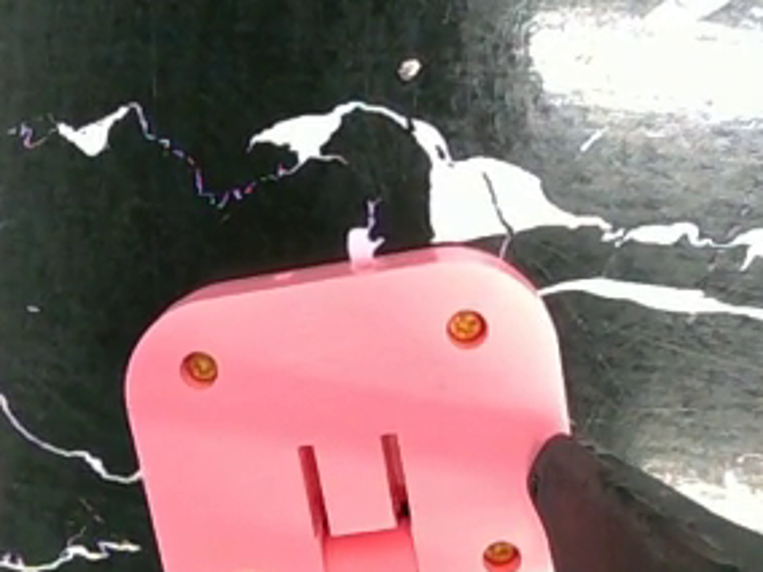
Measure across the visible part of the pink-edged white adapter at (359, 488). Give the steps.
Physical size ≈ 5.8 cm
Edges: (153, 521), (530, 461)
Size in pixels = √((530 - 153)² + (521 - 461)²) = 382 px
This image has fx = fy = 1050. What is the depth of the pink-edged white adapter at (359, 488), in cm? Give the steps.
Distance = focal length × physical size / size in pixels = 1050 × 5.8 / 382 = 15.9 cm
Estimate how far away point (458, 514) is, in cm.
15.7
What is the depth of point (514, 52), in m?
0.156
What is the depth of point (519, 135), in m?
0.158
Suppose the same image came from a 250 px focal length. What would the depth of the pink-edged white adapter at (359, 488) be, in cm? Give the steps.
Distance = focal length × physical size / size in pixels = 250 × 5.8 / 382 = 3.8 cm
